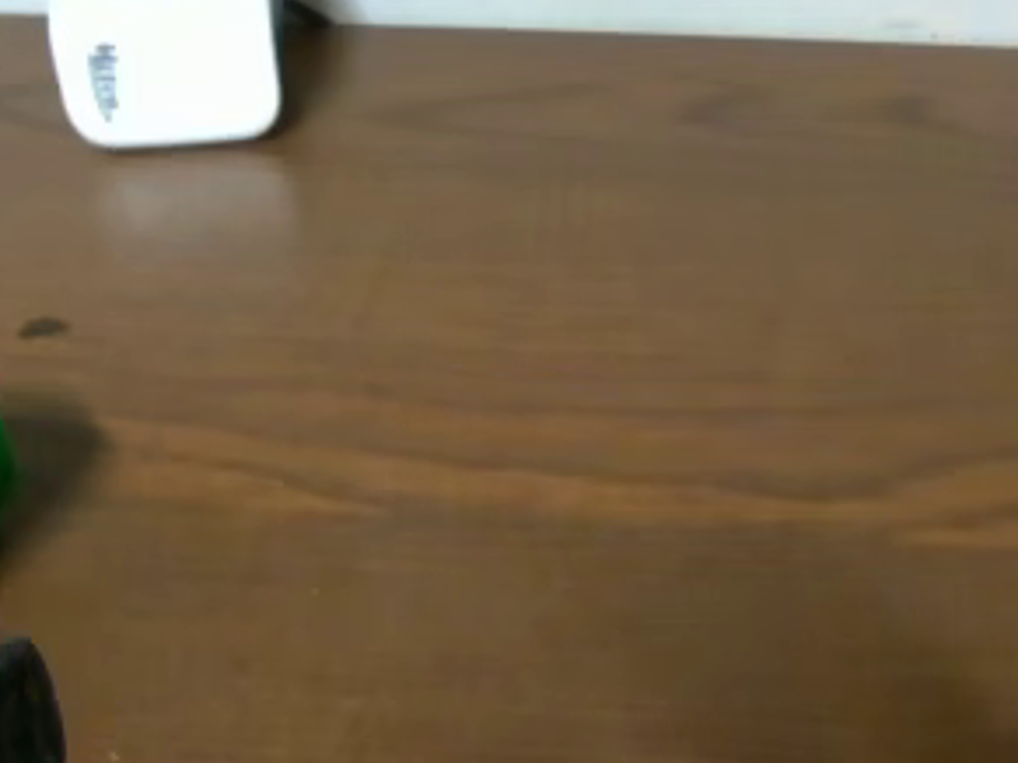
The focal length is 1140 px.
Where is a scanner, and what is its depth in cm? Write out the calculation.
Position in the image: (166, 5)
Opposite edges: (50, 7), (285, 7)
Apparent size = 285 - 50 = 235 px
True size ≈ 8.8 cm
Depth = focal length · true size / apparent size = 1140 · 8.8 / 235 = 42.7 cm
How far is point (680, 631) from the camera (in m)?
0.28
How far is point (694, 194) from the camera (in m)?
0.45
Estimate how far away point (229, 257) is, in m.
0.41
